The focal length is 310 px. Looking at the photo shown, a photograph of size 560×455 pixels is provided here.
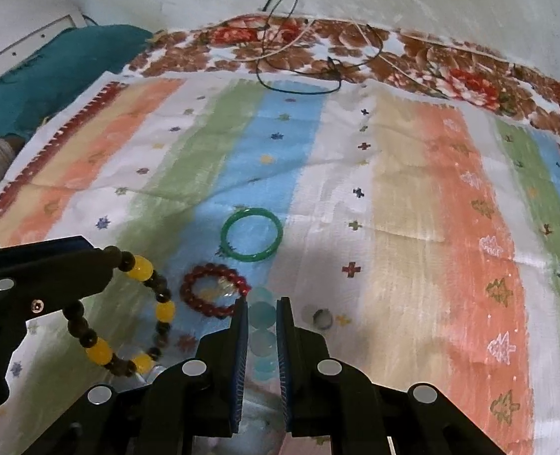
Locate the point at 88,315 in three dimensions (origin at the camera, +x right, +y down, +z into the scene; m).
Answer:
(-0.211, 0.096, 0.281)

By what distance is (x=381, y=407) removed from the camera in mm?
66

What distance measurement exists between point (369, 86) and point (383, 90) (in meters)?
0.03

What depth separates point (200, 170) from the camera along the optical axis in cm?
43.8

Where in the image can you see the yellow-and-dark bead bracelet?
(138, 315)

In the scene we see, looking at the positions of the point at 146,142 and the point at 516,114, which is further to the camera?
the point at 516,114

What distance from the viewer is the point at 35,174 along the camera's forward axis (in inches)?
18.53

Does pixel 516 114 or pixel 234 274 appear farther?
pixel 516 114

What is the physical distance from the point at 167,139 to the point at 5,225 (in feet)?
1.13

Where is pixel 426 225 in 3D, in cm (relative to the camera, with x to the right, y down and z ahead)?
(18.3, -0.3, 35.4)

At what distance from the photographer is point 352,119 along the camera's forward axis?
0.52m

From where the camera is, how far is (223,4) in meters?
0.79

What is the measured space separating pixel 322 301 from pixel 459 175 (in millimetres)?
314

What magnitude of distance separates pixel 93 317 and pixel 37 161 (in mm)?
461

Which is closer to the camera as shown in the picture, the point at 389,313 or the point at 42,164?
the point at 389,313

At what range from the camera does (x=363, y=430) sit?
0.06 meters

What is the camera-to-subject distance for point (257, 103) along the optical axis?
562 millimetres

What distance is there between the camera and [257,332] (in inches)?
4.62
